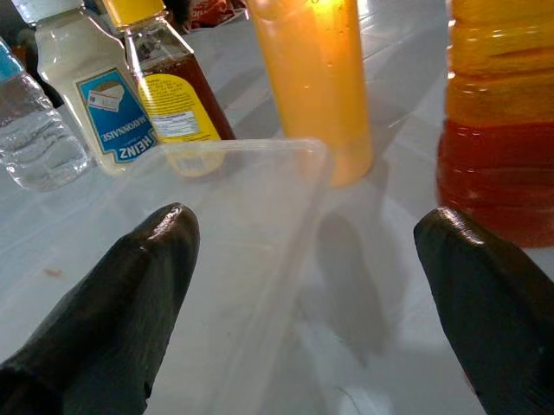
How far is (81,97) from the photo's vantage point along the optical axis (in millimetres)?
240

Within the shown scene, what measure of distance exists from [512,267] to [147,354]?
0.240 ft

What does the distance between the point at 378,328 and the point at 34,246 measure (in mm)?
236

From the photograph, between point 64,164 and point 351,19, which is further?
point 64,164

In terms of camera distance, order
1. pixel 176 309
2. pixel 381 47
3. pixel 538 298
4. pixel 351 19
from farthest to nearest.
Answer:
pixel 381 47
pixel 351 19
pixel 176 309
pixel 538 298

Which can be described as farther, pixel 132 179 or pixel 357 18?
pixel 132 179

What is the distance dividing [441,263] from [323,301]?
79 millimetres

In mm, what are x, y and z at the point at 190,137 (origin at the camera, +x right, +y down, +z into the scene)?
(-55, -43, 224)

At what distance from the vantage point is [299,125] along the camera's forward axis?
0.192m

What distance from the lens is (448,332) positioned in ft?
0.280

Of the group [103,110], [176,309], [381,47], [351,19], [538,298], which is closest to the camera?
[538,298]

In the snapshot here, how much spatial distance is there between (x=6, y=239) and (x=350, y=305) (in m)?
0.260

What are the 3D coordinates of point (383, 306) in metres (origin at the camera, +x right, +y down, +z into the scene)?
(0.045, 0.043, 0.148)

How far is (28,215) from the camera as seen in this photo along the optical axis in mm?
281

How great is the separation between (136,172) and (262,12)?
160 millimetres

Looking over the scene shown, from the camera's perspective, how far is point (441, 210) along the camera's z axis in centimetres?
9.3

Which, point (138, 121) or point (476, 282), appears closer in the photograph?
point (476, 282)

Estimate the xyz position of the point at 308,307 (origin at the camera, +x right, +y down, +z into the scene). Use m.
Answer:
(0.014, 0.045, 0.156)

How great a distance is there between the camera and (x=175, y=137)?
0.737 feet

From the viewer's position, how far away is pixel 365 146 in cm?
20.4

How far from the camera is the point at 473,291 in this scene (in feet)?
0.241

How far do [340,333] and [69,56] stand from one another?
0.237m

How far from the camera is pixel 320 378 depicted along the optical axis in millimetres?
133
